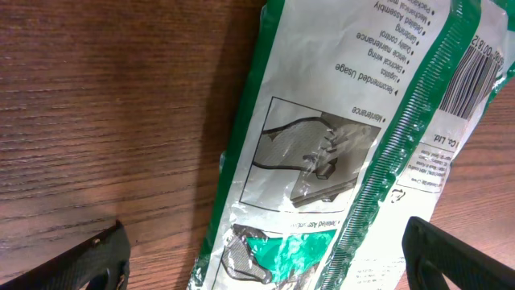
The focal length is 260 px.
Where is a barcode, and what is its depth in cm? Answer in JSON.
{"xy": [471, 84], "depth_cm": 11.4}
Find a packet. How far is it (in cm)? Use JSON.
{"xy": [380, 75], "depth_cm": 9.4}
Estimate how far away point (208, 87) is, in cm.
9.2
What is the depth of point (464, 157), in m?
0.159
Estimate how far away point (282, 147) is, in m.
0.090
